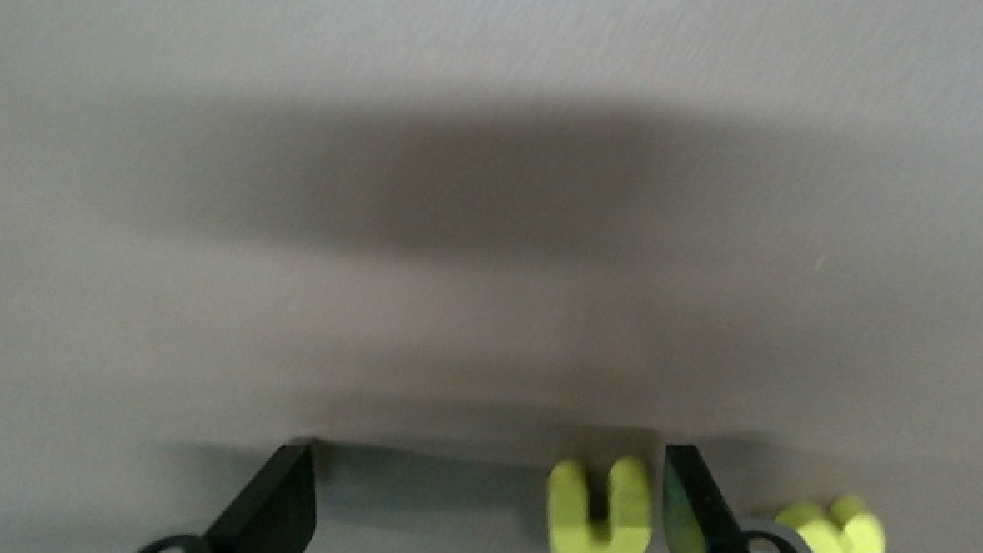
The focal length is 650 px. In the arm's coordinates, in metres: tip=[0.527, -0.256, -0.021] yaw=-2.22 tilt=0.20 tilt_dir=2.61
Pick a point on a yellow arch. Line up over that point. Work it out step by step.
Yellow arch: pixel (600, 513)
Where the gripper would land: (489, 462)
Offset right in the picture: about 0.026 m
Offset up in the picture: about -0.005 m
Picture right, in the arm's axes = (cos(yaw), sin(yaw)) = (cos(-2.22), sin(-2.22)) = (-0.605, -0.797)
Picture up, in the arm's axes = (-sin(yaw), cos(yaw)) = (0.797, -0.605)
Move = offset right * picture right + offset up * picture up = 0.026 * (-0.605, -0.797) + (-0.005) * (0.797, -0.605) = (-0.020, -0.018) m
New position = tip + move = (0.527, -0.256) + (-0.020, -0.018) = (0.507, -0.274) m
Length of the move = sqrt((-0.020)^2 + (-0.018)^2) = 0.027 m
Lined up before the move (within 0.02 m)? 0.027 >= 0.02, so no
